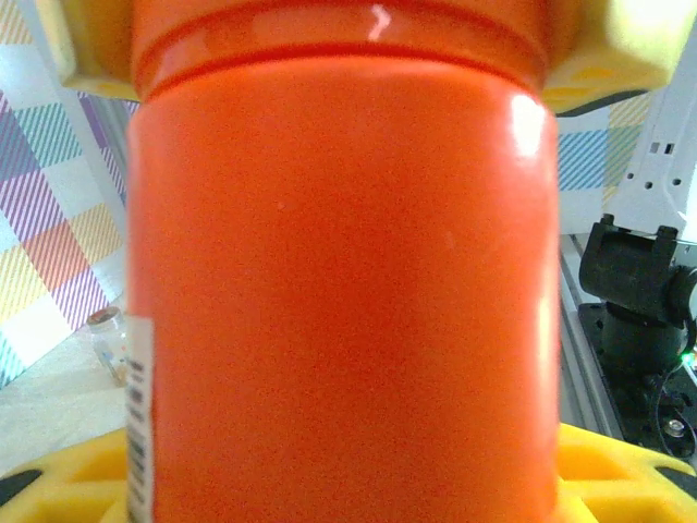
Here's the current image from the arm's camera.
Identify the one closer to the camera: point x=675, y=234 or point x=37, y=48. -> point x=675, y=234
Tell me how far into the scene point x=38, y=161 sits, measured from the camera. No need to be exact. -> 0.67 m
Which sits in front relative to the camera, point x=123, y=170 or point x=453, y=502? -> point x=453, y=502
